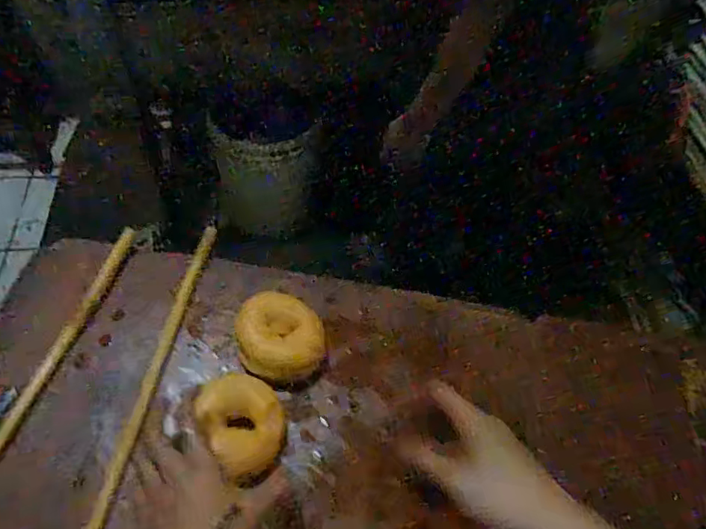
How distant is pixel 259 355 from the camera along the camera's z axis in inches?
23.18

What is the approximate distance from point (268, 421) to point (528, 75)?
425 mm

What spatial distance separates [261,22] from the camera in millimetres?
658

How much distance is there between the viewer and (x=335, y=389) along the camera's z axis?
0.60m

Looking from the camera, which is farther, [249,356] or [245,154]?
[245,154]

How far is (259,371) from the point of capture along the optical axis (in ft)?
1.92

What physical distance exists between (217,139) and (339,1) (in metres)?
0.22

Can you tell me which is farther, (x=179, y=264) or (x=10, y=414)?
(x=179, y=264)

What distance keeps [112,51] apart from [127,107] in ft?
0.21

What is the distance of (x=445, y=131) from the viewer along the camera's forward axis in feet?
2.05

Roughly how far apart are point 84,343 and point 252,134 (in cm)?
30.7

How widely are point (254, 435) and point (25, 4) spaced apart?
1.681 feet

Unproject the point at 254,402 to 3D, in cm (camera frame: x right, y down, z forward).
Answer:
(-9.8, 13.7, 56.2)

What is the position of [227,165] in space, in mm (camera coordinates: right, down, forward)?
(-155, -122, 696)

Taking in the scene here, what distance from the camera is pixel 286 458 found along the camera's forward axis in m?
0.55

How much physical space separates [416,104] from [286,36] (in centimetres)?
17.3

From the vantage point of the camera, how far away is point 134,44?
2.144 feet

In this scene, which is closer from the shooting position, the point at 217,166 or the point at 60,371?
the point at 60,371

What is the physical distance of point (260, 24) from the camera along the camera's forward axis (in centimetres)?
66.0

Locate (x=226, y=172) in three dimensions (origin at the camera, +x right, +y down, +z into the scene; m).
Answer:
(-0.157, -0.114, 0.699)

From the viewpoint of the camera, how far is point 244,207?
2.290 feet
